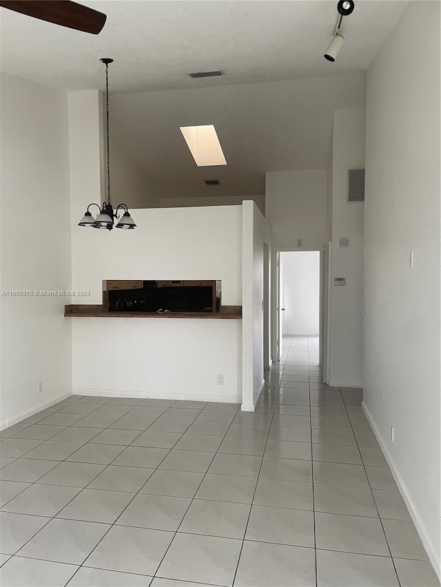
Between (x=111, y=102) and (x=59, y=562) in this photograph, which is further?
(x=111, y=102)

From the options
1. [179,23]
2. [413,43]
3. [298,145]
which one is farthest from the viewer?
[298,145]

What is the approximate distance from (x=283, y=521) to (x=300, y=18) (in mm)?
3579

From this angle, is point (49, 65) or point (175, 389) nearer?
point (49, 65)

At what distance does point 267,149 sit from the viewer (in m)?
6.75

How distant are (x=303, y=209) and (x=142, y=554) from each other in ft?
19.6

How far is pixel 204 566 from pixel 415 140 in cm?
273

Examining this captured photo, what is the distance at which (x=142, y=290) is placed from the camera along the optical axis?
759 cm

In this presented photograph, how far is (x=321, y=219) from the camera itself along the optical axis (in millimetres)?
7363

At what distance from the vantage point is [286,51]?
4.16 meters

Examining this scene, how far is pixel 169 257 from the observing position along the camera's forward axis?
17.2 feet

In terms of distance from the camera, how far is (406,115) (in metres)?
3.15

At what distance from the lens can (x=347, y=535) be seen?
2.55m

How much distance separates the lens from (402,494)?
2.99 metres

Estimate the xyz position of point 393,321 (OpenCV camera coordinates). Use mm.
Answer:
(1283, 210, 3410)

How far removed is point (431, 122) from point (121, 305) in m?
4.70

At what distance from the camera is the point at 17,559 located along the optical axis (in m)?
2.35

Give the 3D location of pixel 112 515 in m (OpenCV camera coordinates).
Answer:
(-0.65, 1.35, 2.78)

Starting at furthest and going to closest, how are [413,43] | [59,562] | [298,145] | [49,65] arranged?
1. [298,145]
2. [49,65]
3. [413,43]
4. [59,562]

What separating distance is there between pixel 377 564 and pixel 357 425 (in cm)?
219

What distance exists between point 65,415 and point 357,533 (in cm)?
324

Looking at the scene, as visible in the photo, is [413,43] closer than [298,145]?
Yes

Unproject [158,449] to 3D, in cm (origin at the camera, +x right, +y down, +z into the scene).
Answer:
(-51, 130, 383)
